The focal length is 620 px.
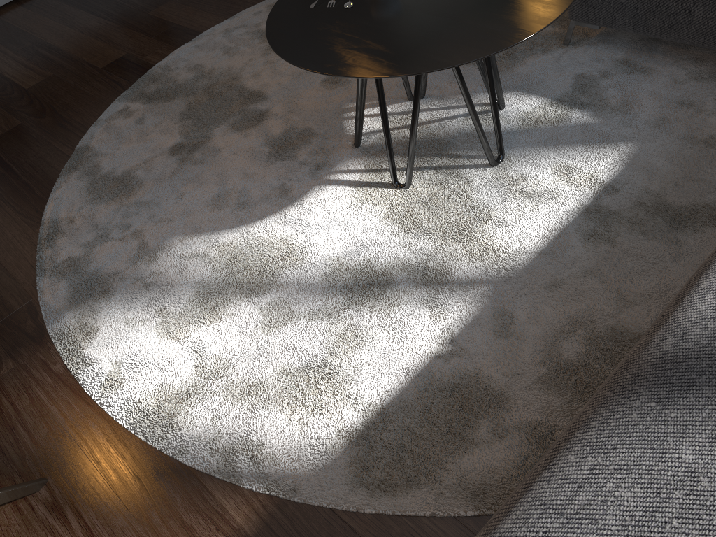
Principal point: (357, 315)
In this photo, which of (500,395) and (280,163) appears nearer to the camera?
(500,395)

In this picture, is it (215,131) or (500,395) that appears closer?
(500,395)

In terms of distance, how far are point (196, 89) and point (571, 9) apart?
4.82ft

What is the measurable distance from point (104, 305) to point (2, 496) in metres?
0.61

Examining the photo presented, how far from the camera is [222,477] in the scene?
1.36 m

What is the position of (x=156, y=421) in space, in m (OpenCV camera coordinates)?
(-0.48, 0.26, 1.49)

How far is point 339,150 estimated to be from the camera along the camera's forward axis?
207cm

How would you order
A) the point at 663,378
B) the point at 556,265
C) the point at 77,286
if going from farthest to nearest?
the point at 77,286, the point at 556,265, the point at 663,378

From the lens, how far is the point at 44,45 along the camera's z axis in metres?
3.20

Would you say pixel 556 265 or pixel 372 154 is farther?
pixel 372 154

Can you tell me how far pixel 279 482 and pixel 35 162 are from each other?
72.2 inches

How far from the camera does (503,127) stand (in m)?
1.97

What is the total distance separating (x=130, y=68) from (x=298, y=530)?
7.87 feet

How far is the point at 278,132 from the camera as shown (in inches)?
87.2

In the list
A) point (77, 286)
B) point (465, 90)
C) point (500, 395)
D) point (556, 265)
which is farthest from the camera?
point (77, 286)

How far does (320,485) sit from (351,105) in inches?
57.1

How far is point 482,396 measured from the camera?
4.47ft

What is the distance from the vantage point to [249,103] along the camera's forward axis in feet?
7.85

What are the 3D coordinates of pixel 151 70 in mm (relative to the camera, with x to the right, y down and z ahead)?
(-919, -1089, 2751)

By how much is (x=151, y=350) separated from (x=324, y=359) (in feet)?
1.59

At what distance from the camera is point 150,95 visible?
102 inches

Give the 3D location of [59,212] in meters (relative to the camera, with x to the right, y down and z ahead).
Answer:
(-1.04, -0.36, 2.16)

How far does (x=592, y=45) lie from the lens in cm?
219
